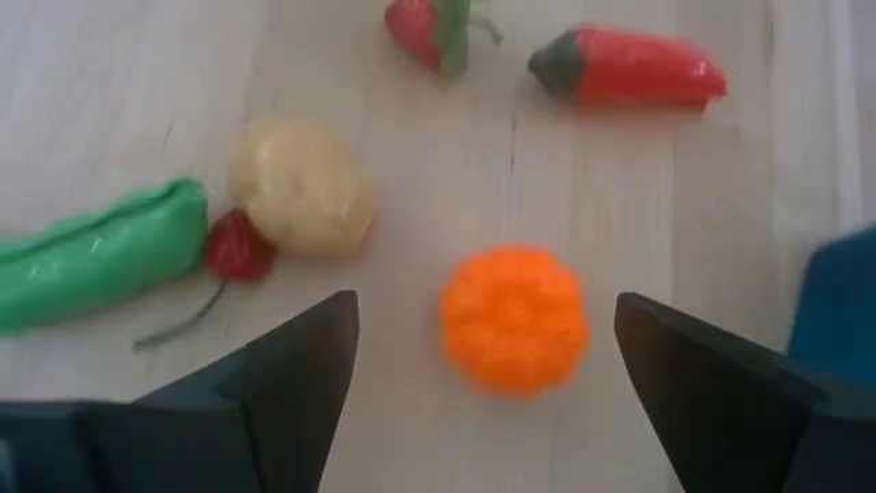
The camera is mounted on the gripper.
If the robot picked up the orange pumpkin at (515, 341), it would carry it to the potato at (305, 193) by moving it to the left in the frame.
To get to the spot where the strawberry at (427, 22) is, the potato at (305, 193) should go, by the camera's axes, 3.9 centimeters right, 7.1 centimeters up and 3.0 centimeters forward.
